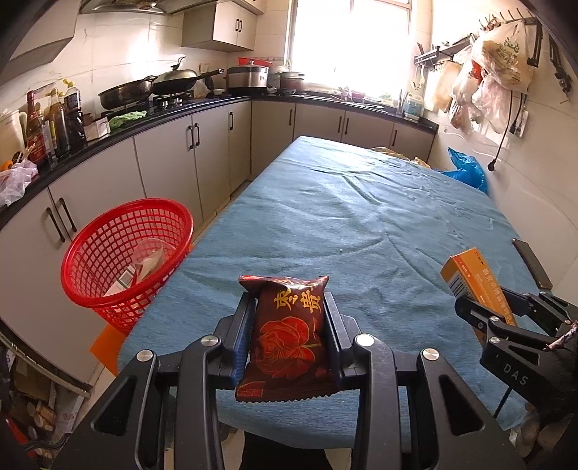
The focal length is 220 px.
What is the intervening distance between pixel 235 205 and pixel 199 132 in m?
0.983

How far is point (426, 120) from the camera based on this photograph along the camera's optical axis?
140.0 centimetres

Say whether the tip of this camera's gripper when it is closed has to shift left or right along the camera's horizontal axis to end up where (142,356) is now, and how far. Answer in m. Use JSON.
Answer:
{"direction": "left", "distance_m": 0.053}

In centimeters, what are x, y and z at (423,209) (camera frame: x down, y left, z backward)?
(-5.8, -26.1, -36.7)

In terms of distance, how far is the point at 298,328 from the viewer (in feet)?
0.287

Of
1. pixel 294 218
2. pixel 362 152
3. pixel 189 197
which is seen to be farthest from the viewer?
pixel 189 197

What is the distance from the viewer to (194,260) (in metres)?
0.220

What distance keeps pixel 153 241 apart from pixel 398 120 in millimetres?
1670

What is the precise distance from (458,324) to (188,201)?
1235 mm

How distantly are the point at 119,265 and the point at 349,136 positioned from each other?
1613mm

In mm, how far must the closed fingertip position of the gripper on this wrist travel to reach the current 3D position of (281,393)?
62

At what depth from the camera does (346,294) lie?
20.7 centimetres

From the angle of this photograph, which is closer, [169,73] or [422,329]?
[422,329]

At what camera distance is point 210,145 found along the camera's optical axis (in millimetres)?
1170

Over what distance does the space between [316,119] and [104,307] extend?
167.2 centimetres

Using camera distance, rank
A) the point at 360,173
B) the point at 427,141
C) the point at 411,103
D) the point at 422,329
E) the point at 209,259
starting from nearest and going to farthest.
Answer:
the point at 422,329 < the point at 209,259 < the point at 360,173 < the point at 427,141 < the point at 411,103

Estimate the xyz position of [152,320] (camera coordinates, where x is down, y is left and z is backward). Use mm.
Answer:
(71, 119, -160)

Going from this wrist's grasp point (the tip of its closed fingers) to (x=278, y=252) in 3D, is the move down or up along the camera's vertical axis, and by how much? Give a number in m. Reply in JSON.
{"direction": "up", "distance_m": 0.022}

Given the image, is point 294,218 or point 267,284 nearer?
point 267,284

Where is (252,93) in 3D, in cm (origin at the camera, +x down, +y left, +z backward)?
(-115.1, 27.5, -145.8)

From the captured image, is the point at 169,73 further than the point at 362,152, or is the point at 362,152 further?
the point at 169,73

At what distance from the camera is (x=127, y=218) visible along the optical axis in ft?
0.976

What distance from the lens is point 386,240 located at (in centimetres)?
28.0

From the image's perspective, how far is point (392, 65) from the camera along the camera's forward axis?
142.2 centimetres

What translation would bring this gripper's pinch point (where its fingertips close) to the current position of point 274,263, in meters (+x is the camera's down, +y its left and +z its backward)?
(-0.010, 0.014, -0.099)

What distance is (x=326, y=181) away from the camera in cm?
40.1

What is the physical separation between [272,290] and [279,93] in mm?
2008
